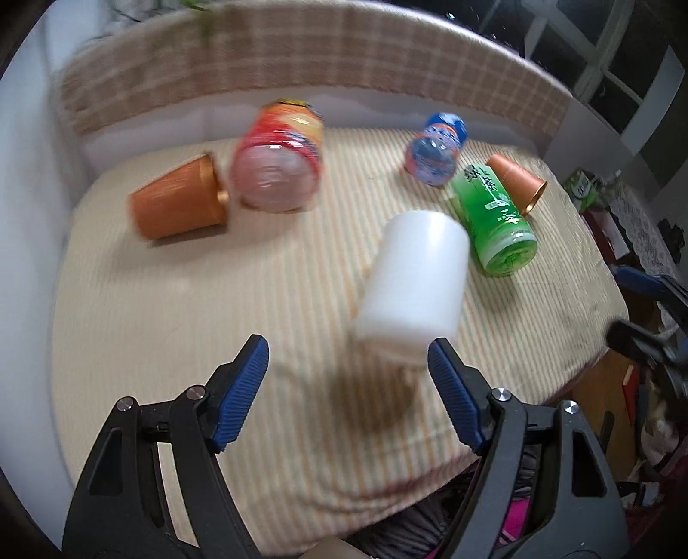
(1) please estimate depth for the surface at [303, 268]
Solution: Its depth is about 22.6 centimetres.
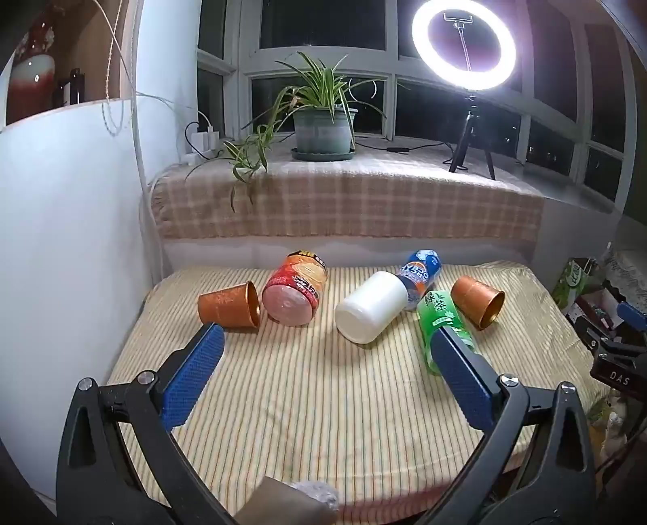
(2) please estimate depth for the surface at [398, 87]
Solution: Its depth is about 95.0 centimetres.
